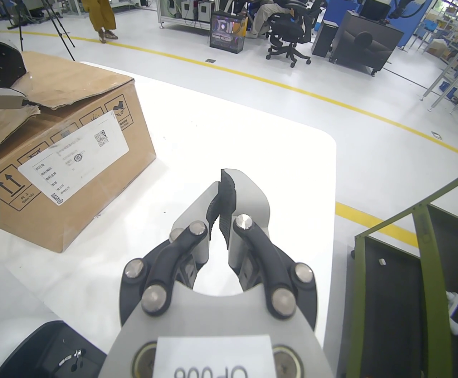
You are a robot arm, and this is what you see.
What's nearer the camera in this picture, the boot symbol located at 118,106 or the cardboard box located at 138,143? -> The boot symbol.
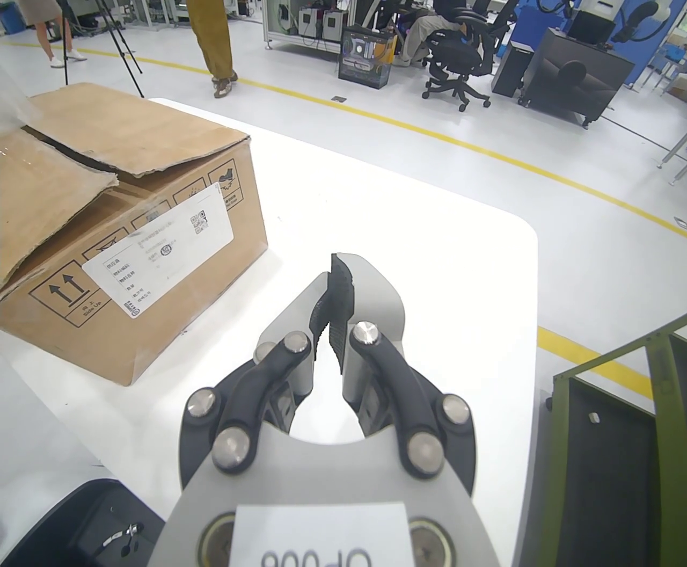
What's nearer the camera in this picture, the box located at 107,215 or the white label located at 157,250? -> The box.
